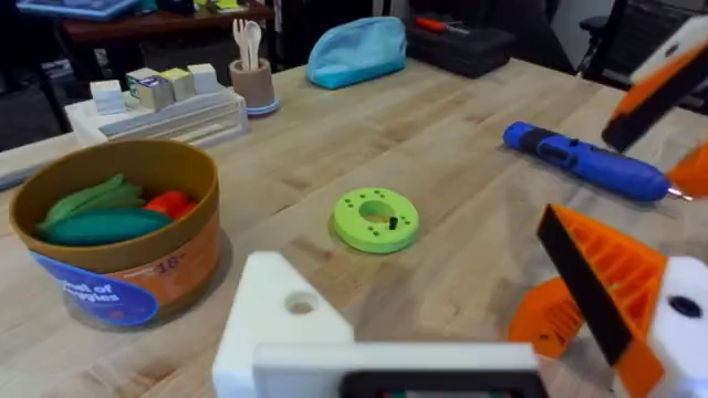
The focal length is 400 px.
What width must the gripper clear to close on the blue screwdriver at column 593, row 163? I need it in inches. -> The blue screwdriver at column 593, row 163: about 1.8 inches.
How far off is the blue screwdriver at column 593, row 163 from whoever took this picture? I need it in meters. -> Around 0.503 meters.
